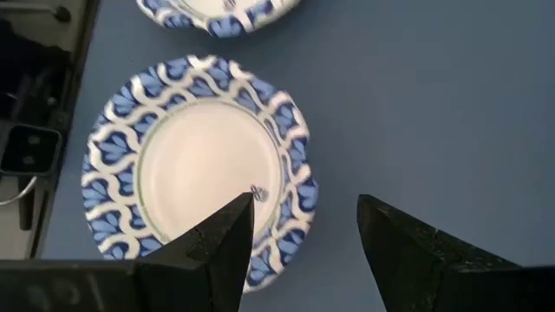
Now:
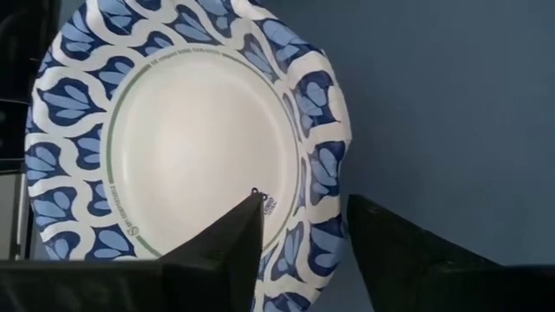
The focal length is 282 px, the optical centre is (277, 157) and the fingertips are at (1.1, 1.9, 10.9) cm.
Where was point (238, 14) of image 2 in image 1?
[235, 77]
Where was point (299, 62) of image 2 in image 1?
[274, 98]
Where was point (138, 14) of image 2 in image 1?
[167, 84]
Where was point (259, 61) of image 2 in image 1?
[247, 103]
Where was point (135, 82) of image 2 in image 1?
[157, 129]
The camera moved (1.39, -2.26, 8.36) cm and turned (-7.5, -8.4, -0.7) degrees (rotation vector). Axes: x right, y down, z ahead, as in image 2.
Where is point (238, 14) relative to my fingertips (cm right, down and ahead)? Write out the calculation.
Match in image 1: (235, 77)
Lens distortion: small
Without the rotation = (235, 77) rotated by (7.5, 8.4, 0.7) degrees = (277, 36)
Shift in x = 277 − 238 = 39 px
Pixels from centre = 277 − 277 = 0 px
Depth = (focal length × move right − pixels from centre × move ahead) ÷ shift = (282 × 1.39 − 0 × 8.36) ÷ 39 = (391.98 − 0) ÷ 39 = 391.98 ÷ 39 = 10.1 cm
Right of the camera = (x − centre x) × depth ÷ focal length = (238 − 277) × 10.1 ÷ 282 = -1.4 cm
Down from the camera = (y − centre y) × depth ÷ focal length = (14 − 157) × 10.1 ÷ 282 = -5.1 cm
From the fingertips = (right, down, depth) − fingertips = (-1.4, -5.1, 10.1) − (1.1, 1.9, 10.9) = (-2.5, -7.0, -0.8) cm
Is that point where the fingertips would close? no
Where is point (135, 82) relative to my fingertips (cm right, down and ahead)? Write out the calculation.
Match in image 1: (157, 129)
Lens distortion: small
Without the rotation = (157, 129) rotated by (7.5, 8.4, 0.7) degrees = (202, 92)
Shift in x = 202 − 135 = 67 px
Pixels from centre = 202 − 277 = -75 px
Depth = (focal length × move right − pixels from centre × move ahead) ÷ shift = (282 × 1.39 − (-75) × 8.36) ÷ 67 = (391.98 − (-627)) ÷ 67 = 1018.98 ÷ 67 = 15.2 cm
Right of the camera = (x − centre x) × depth ÷ focal length = (135 − 277) × 15.2 ÷ 282 = -7.7 cm
Down from the camera = (y − centre y) × depth ÷ focal length = (82 − 157) × 15.2 ÷ 282 = -4.0 cm
From the fingertips = (right, down, depth) − fingertips = (-7.7, -4.0, 15.2) − (1.1, 1.9, 10.9) = (-8.8, -5.9, 4.3) cm
Is that point where the fingertips would close? no
